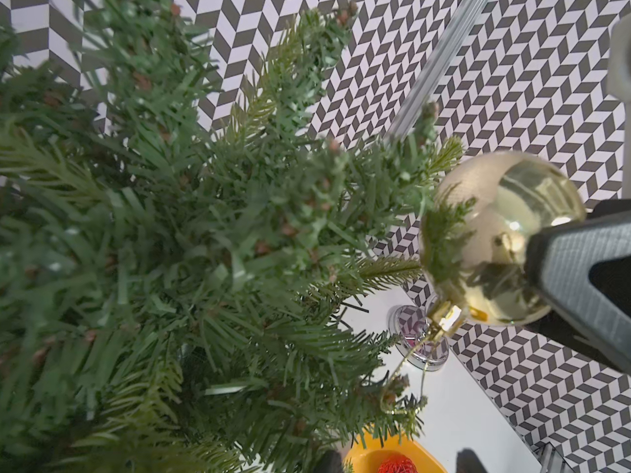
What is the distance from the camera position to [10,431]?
0.301 feet

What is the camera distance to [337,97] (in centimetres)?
60.5

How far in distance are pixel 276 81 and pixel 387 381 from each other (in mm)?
116

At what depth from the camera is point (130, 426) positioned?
11.0cm

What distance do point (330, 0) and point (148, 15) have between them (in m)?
0.457

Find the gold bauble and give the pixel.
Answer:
(501, 235)

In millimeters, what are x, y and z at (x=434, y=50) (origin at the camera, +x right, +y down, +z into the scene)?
(249, -356, 672)

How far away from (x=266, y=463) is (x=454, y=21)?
763 mm

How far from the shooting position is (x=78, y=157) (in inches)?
4.94

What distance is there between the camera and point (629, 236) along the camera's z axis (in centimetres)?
7.8

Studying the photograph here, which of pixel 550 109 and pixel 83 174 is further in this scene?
pixel 550 109

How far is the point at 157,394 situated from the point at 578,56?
0.730 metres

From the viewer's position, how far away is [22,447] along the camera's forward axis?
97 mm

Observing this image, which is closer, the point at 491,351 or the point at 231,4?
the point at 231,4

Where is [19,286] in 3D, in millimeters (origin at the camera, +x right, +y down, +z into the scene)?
(-72, 12, 94)

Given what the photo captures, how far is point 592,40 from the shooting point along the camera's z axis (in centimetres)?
50.7

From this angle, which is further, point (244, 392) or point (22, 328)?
point (244, 392)

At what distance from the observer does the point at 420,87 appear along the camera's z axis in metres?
0.705
